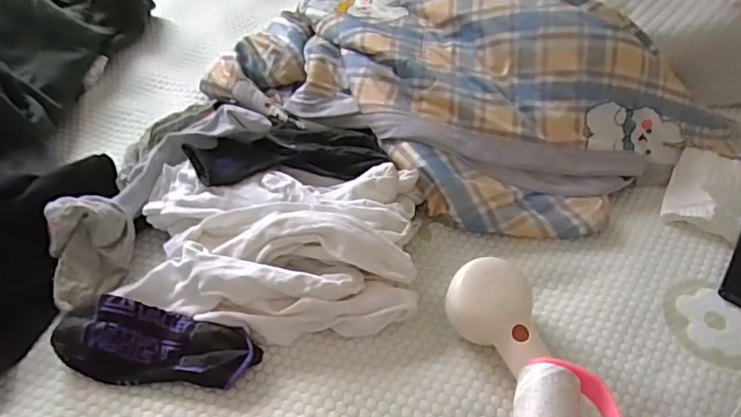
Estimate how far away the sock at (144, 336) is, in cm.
49.3
